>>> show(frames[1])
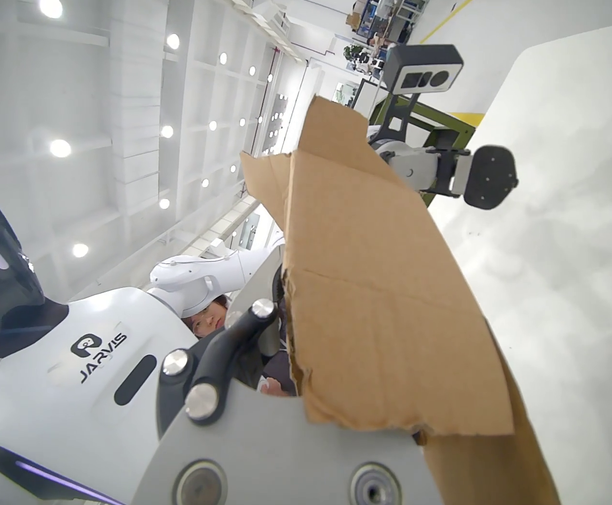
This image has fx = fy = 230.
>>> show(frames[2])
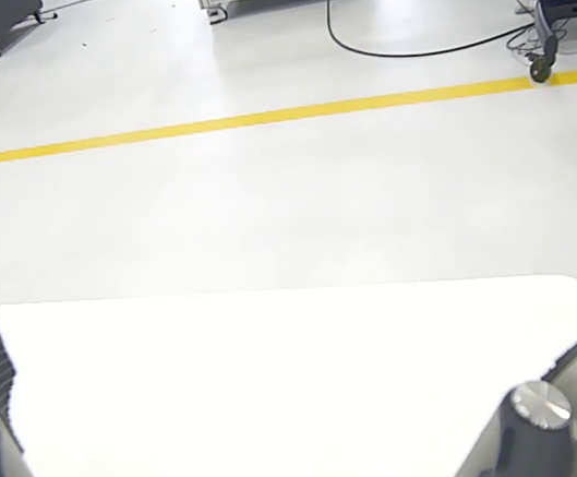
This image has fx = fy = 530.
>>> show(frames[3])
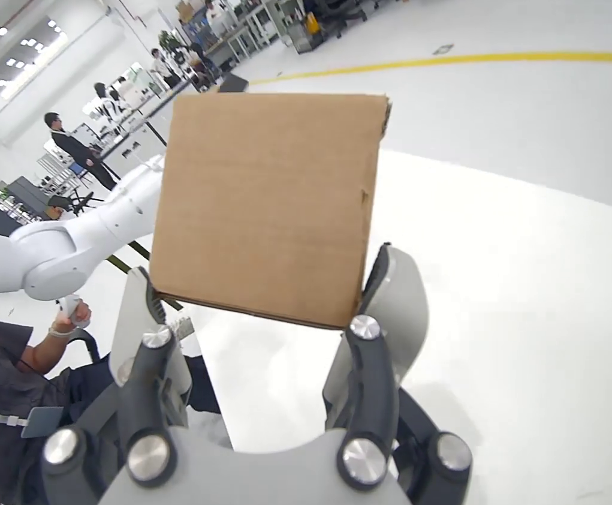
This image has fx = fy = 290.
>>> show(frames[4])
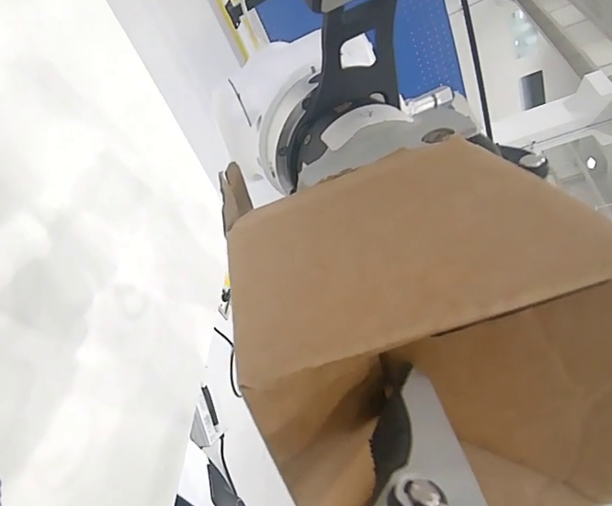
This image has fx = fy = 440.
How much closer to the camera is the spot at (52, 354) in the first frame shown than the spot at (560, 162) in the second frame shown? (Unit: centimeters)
122
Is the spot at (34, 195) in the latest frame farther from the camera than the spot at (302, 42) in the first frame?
no
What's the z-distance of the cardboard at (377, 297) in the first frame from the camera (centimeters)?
7
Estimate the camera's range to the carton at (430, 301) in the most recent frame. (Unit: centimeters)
10
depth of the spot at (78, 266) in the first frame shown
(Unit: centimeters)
346
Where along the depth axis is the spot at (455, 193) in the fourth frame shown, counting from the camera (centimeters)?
13
